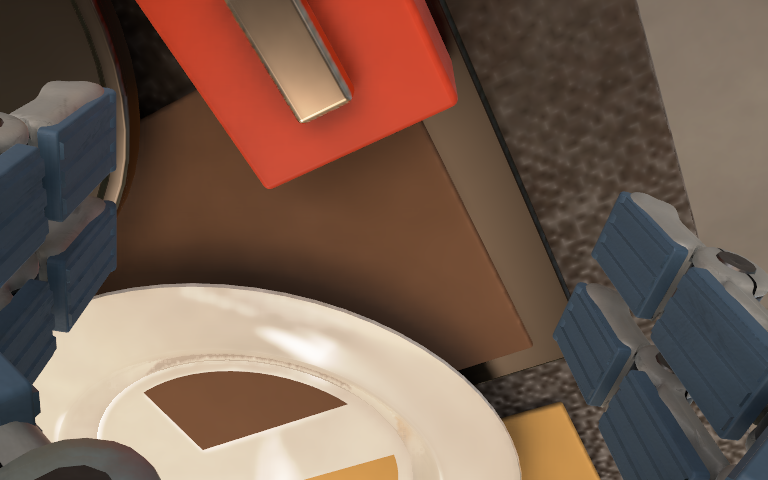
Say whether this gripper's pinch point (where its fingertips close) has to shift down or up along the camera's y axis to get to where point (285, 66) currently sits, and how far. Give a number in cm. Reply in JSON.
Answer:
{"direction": "up", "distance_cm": 3.8}

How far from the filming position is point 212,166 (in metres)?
0.201

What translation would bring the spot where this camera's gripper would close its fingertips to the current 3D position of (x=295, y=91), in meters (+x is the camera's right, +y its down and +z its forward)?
(-0.016, -0.033, -0.007)

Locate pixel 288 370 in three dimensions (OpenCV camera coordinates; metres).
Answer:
(-0.041, 0.056, 0.253)

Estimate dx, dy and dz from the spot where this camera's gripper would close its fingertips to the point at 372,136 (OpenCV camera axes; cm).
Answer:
(0.2, -2.5, 0.7)

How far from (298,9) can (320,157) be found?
4.1 centimetres

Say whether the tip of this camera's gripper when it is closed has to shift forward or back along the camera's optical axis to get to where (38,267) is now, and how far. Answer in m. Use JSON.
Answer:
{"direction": "back", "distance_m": 0.032}

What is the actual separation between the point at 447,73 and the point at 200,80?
63mm

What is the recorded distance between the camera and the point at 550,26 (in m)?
0.175

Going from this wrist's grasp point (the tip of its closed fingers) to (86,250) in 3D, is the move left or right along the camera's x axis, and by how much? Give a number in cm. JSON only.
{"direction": "left", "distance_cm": 5.9}

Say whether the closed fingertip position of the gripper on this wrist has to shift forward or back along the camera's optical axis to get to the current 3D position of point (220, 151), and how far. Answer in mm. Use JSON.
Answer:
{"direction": "forward", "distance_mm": 49}

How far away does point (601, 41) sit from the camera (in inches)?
6.96

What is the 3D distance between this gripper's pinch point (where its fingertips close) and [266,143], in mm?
37

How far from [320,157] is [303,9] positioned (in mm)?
41

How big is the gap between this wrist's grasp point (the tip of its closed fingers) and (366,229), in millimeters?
63

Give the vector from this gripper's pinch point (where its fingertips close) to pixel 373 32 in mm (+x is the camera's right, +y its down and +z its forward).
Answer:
(3, -47, -7)

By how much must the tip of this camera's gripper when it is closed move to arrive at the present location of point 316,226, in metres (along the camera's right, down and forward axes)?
(-0.019, -0.002, 0.063)

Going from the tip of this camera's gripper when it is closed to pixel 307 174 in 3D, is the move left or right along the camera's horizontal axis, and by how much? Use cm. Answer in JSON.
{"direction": "left", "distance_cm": 2.1}

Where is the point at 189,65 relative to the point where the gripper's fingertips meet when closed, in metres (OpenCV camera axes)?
(-0.044, -0.041, -0.001)

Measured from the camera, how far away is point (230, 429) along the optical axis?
27.8 cm
